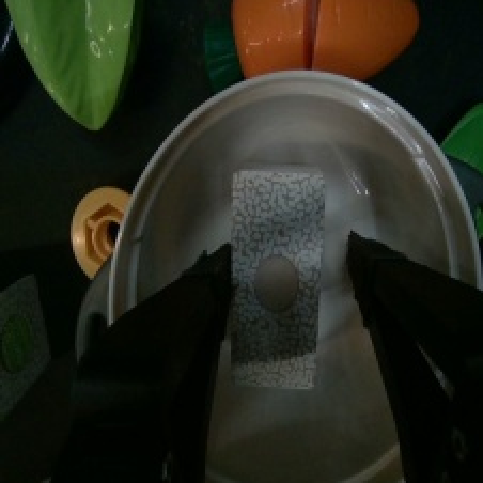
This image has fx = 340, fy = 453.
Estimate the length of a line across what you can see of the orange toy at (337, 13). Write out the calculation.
Physical size ≈ 6.4 cm
Opposite edges: (234, 10), (415, 16)
Size in pixels = sqrt((415 - 234)^2 + (16 - 10)^2) = 181 px
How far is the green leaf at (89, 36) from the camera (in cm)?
11.1
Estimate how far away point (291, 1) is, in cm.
10.2
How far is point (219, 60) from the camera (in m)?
0.115
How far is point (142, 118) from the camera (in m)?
0.148
